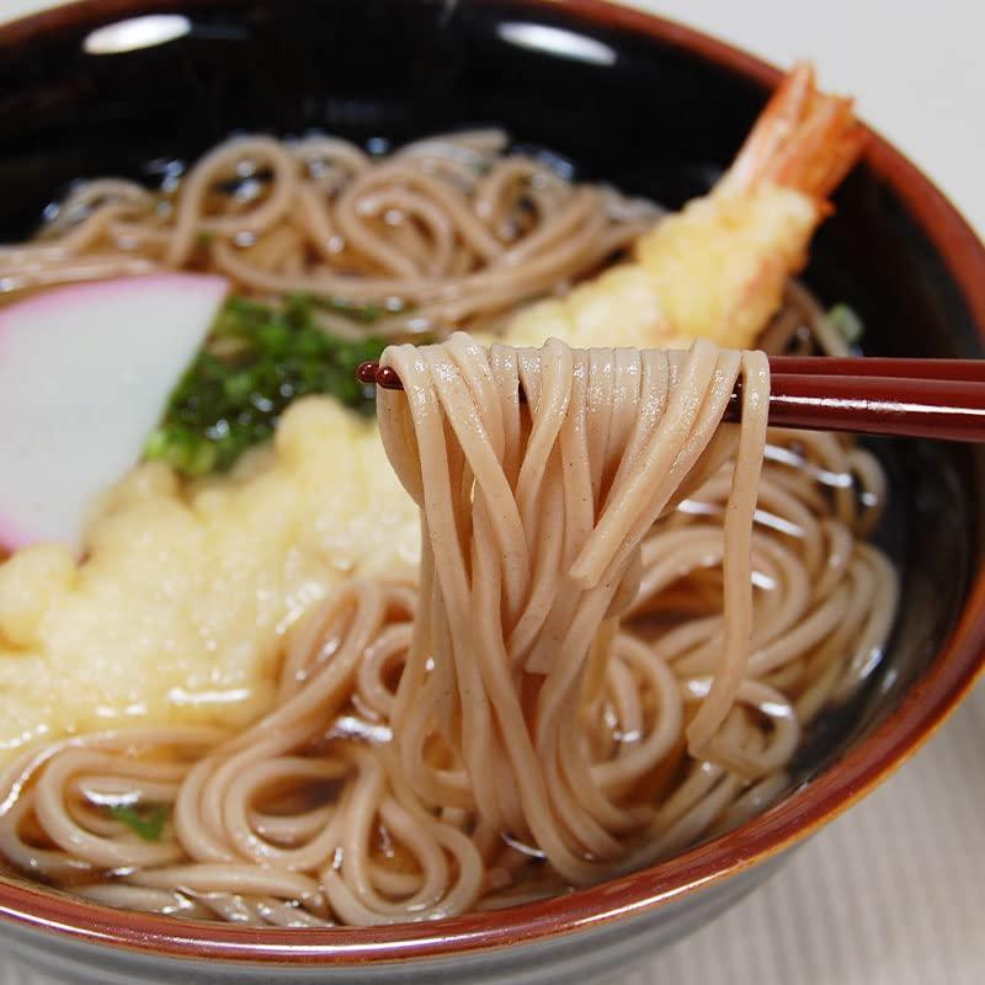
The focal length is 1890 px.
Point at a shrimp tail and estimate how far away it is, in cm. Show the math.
Pixel: (799, 142)
Edge pixels: (728, 193), (850, 99)
Size in the image = sqrt((850 - 728)**2 + (193 - 99)**2) = 154 px
Physical size ~ 3.0 cm
Depth = focal length * physical size / size in the image = 1890 * 3.0 / 154 = 36.8 cm
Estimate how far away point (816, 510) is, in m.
0.36
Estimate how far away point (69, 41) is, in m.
0.39
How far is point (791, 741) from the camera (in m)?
0.32
